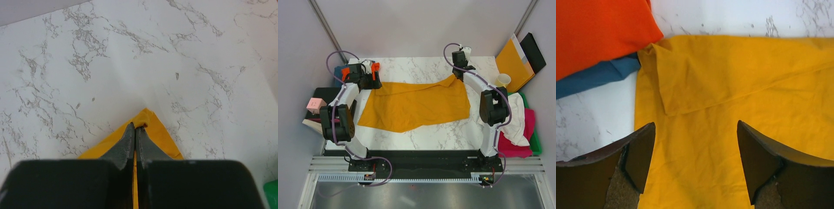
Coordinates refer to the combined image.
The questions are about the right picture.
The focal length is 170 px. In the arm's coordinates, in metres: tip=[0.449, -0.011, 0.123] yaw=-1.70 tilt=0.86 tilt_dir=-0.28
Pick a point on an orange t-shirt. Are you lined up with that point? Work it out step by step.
Orange t-shirt: at (599, 30)
Where the gripper would land if lowered straight down: (684, 115)
Error right in the picture ≈ -0.094 m
Error up in the picture ≈ 0.097 m
Picture right, in the arm's axes = (cos(yaw), sin(yaw)) = (cos(-1.70), sin(-1.70)) = (-0.129, -0.992)
Picture up, in the arm's axes = (-sin(yaw), cos(yaw)) = (0.992, -0.129)
Move = error right · picture right + error up · picture up = -0.094 · (-0.129, -0.992) + 0.097 · (0.992, -0.129) = (0.108, 0.081) m
Target = tip + move = (0.449, -0.011) + (0.108, 0.081) = (0.557, 0.070) m
Length of the move = √(0.108² + 0.081²) = 0.135 m
Lined up (within 0.02 m)? 0.135 ≥ 0.02, so no
